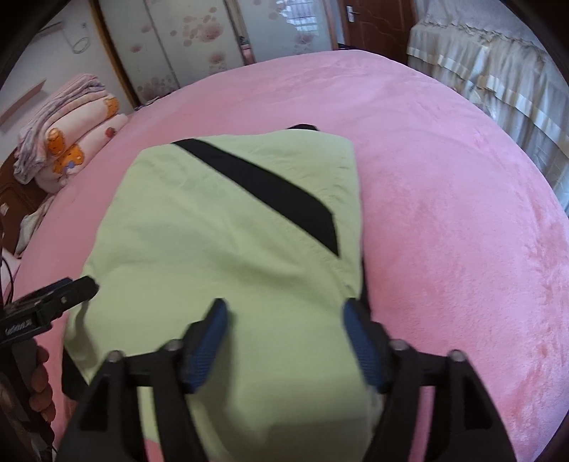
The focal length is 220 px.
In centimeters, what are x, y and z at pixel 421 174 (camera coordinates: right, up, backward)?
(14.5, 7.4, -19.3)

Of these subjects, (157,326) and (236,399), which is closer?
(236,399)

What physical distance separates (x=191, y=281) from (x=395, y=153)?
0.252 metres

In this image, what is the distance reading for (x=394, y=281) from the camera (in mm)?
143

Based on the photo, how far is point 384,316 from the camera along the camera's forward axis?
0.432ft

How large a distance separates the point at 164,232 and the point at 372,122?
1.033ft

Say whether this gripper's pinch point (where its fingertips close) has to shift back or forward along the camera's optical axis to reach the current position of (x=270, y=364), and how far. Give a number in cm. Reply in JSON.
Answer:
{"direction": "back", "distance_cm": 2.1}

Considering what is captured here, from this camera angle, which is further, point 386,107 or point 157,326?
point 386,107

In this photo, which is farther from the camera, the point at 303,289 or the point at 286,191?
the point at 286,191

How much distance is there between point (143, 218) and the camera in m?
0.171

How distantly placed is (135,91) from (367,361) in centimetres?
278.3

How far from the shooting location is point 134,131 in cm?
69.0

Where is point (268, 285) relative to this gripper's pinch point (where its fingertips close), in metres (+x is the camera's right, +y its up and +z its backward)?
(-0.012, 0.011, -0.004)

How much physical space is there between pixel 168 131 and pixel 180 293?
55.6 cm

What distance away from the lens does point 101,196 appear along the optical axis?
368 mm

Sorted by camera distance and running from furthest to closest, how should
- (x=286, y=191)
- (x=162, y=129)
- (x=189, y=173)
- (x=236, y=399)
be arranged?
1. (x=162, y=129)
2. (x=189, y=173)
3. (x=286, y=191)
4. (x=236, y=399)

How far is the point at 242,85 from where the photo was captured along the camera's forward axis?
61.3 centimetres

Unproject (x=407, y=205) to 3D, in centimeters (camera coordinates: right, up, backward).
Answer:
(11.1, 3.5, -17.6)

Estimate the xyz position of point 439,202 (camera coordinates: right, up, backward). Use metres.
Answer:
(0.146, 0.040, -0.169)

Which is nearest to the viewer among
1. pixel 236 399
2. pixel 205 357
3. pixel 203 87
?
pixel 205 357

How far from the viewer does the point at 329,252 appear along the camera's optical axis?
0.433ft

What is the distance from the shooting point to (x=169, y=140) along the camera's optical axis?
0.431 m

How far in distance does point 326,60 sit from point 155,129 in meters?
0.740

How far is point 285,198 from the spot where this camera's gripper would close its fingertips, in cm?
7.6

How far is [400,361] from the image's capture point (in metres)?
0.062

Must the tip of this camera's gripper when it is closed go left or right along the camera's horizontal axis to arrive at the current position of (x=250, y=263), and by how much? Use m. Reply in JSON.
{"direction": "left", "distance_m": 0.024}

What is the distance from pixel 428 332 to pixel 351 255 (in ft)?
0.258
